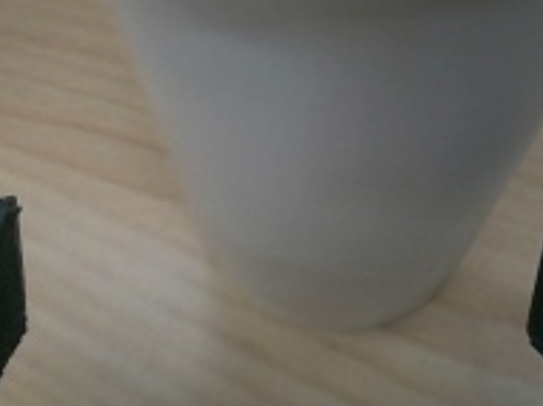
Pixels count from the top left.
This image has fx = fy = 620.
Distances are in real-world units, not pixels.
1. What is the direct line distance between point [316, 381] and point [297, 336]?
0.011 m
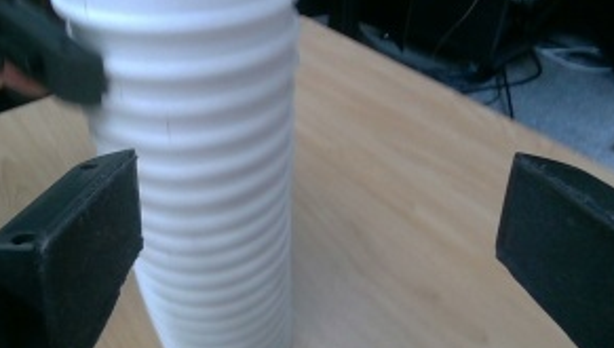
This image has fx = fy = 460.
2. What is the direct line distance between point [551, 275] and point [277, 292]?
0.187 m
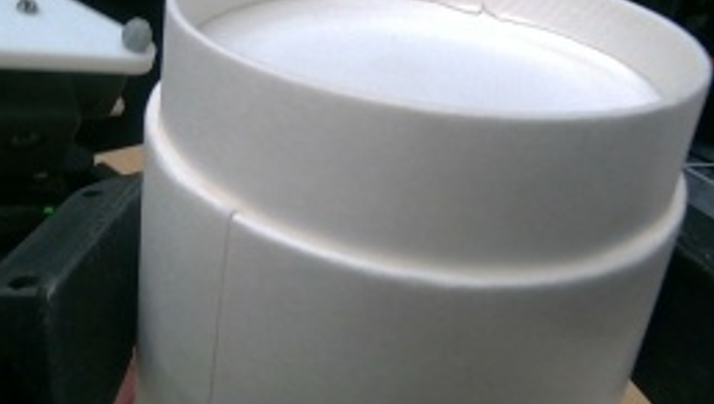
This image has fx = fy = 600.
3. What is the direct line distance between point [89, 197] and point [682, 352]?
0.081 m
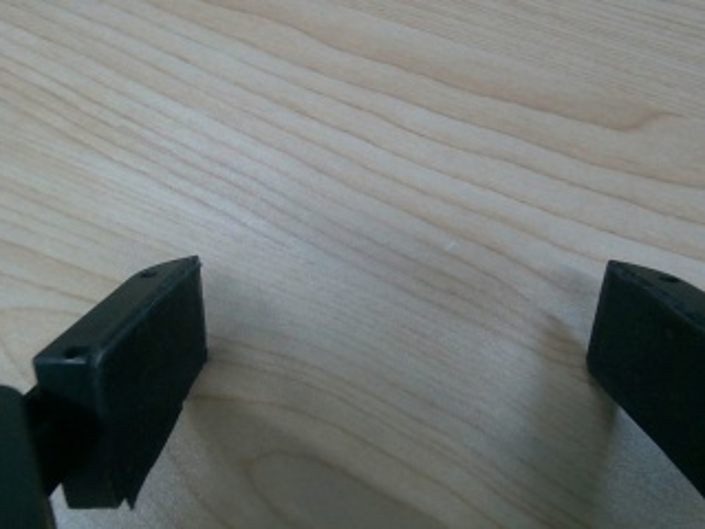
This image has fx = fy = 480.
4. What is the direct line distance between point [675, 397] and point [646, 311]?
0.014 m
